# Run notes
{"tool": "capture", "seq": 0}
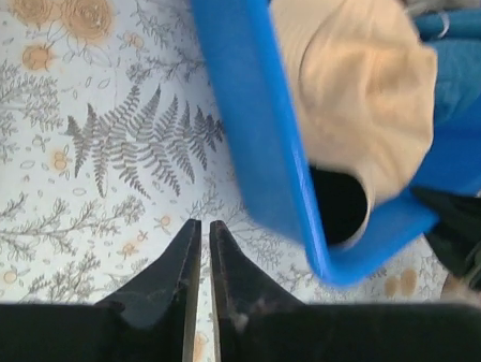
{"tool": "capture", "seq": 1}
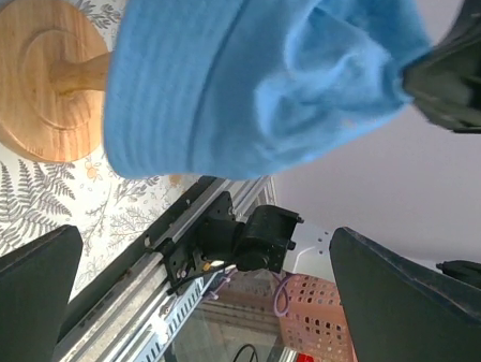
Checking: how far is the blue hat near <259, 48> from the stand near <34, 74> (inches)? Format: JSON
{"answer_in": 9.0}
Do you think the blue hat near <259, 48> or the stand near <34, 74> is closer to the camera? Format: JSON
{"answer": "blue hat"}
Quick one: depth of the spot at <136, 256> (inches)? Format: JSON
{"answer_in": 21.1}
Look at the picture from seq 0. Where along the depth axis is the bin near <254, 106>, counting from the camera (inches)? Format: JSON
{"answer_in": 12.9}
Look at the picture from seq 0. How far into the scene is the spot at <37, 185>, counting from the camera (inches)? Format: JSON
{"answer_in": 12.4}
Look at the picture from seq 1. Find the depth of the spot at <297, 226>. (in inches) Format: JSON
{"answer_in": 23.2}
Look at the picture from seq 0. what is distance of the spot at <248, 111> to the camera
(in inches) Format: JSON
{"answer_in": 13.3}
